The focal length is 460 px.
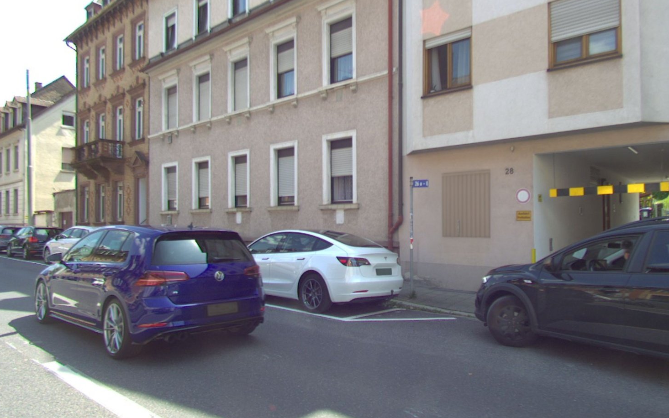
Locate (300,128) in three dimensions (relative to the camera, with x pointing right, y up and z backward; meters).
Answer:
(-1.03, 2.37, -13.87)

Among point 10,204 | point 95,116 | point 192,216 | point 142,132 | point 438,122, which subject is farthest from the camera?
point 10,204

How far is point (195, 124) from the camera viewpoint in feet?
58.5

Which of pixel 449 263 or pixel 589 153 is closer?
pixel 449 263

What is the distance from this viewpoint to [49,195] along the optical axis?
1371 inches

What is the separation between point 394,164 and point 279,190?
471 centimetres

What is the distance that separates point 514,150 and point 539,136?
561 mm

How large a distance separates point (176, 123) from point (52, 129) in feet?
72.6

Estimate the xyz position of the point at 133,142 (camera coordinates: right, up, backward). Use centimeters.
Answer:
(-939, 302, -2156)

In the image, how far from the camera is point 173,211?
18.8 m

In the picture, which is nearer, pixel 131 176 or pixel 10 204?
pixel 131 176

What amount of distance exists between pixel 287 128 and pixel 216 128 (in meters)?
3.97

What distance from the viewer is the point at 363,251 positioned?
25.0 ft

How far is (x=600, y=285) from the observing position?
4730mm

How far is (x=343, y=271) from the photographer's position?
7.49m

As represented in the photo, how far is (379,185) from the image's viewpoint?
11.8 m

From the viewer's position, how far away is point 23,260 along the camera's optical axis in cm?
1934

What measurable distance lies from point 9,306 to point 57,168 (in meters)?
31.7

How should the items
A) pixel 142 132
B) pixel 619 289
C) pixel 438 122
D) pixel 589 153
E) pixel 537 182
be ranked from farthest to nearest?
pixel 142 132 > pixel 589 153 > pixel 438 122 > pixel 537 182 > pixel 619 289

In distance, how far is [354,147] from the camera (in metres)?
12.4

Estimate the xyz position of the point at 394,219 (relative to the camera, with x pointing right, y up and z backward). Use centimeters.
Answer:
(153, -26, -1145)

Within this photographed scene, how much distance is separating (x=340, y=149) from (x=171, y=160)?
9.30 meters

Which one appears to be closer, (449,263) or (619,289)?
(619,289)
